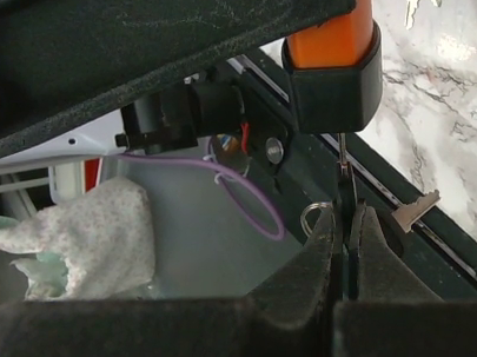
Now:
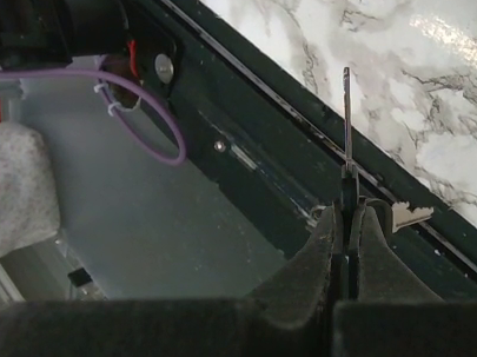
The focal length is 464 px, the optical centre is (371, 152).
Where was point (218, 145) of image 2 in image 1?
hidden
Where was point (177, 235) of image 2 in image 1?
hidden
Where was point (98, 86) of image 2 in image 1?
[207, 156]
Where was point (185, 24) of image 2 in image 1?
[297, 113]
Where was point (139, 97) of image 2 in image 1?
[246, 170]
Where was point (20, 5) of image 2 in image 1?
[166, 101]
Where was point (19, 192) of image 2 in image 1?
[126, 243]
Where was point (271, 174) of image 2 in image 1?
hidden
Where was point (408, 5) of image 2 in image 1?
out of view
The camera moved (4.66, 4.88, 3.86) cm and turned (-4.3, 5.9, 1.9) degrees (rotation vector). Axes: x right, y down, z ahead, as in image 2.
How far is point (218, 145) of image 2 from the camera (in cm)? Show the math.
Match in image 1: hidden, so can't triangulate
Depth ≈ 45.0 cm
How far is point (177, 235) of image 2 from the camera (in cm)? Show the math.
Match in image 1: hidden, so can't triangulate
Depth ≈ 54.5 cm
